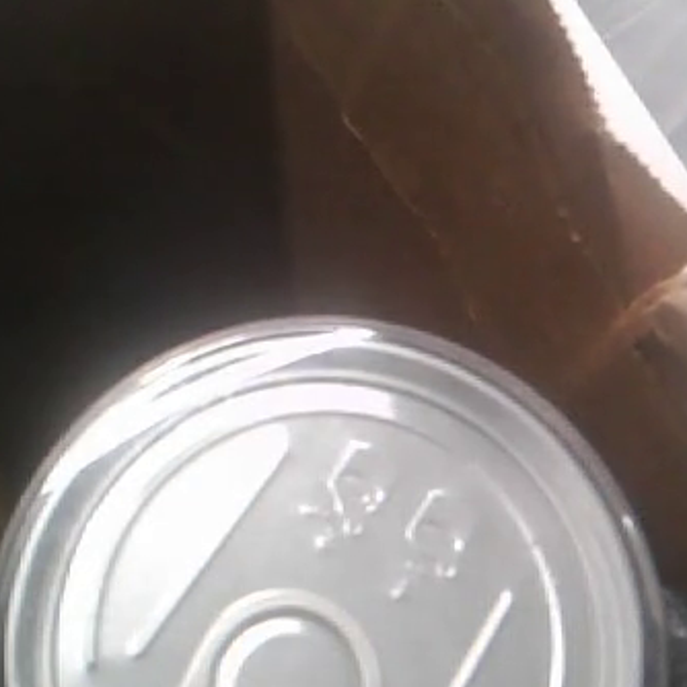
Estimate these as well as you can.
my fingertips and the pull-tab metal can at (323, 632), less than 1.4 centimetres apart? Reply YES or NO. NO.
